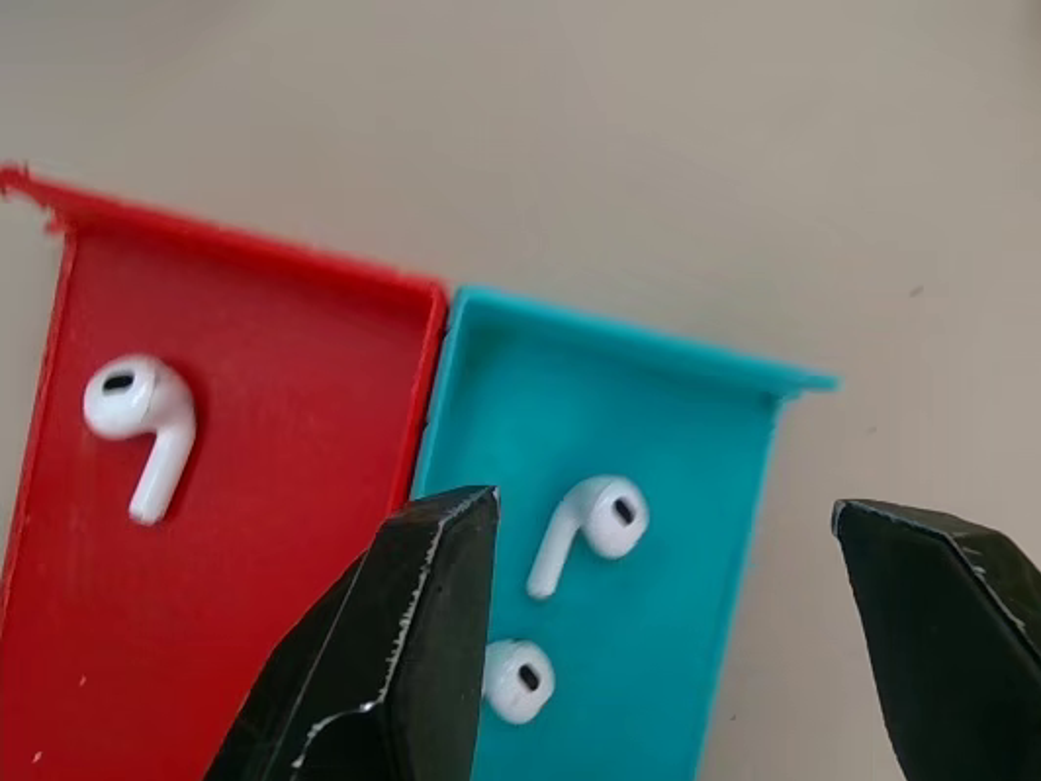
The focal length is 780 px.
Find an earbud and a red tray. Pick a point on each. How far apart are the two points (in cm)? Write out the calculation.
Earbud: at (137, 396), depth ≈ 13.8 cm
Red tray: at (349, 370), depth ≈ 15.0 cm
Gap across the image ≈ 3.5 cm
Depth gap = 15.0 − 13.8 = 1.2 cm
Distance = √(gap across the image² + depth gap²) = √(3.5² + 1.2²) = 3.7 cm
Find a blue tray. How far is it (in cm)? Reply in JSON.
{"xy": [554, 396], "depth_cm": 15.8}
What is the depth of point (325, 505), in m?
0.15
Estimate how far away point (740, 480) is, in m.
0.17
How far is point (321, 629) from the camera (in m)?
0.07
